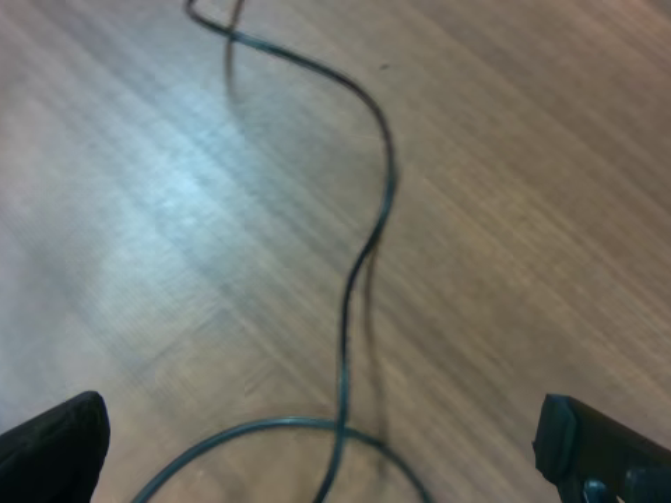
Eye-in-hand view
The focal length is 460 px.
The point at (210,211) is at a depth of 21.6 centimeters.
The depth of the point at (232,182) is 22.0 centimeters.
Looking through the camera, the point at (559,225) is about 21.8 centimeters away.
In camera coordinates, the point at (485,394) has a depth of 19.8 centimeters.
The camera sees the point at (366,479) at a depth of 18.9 centimeters.
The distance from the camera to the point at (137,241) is 21.2 centimeters.
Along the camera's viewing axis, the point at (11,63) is 23.4 centimeters out.
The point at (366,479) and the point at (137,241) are 14.8 centimeters apart.
